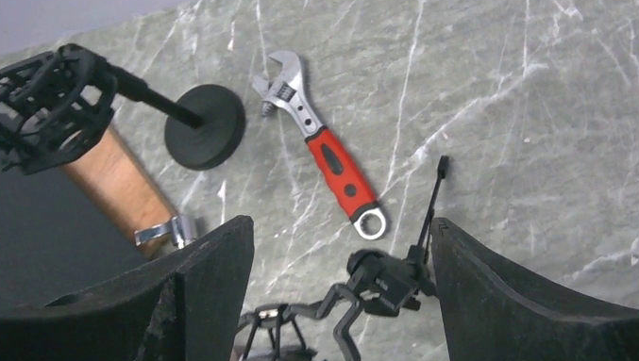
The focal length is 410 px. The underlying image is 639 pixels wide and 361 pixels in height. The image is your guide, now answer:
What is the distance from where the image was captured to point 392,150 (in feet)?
1.382

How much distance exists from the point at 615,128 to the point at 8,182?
648 mm

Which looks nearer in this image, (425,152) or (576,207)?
(576,207)

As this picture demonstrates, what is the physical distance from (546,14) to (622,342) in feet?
1.443

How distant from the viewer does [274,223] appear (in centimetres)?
45.5

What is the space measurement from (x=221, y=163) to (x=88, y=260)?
16.9 centimetres

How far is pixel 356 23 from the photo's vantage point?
47.4cm

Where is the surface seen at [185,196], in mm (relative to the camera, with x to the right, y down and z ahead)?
(-160, 19, 510)

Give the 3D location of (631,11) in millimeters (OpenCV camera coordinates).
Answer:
(298, -161, 359)

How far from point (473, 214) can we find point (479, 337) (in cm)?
30.8

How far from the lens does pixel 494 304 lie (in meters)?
0.077

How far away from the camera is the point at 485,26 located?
412 millimetres

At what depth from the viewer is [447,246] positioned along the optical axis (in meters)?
0.117

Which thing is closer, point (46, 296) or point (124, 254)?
point (46, 296)

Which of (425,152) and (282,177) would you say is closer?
(425,152)

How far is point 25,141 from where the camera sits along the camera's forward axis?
0.334 m

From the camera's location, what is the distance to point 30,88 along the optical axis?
11.51 inches
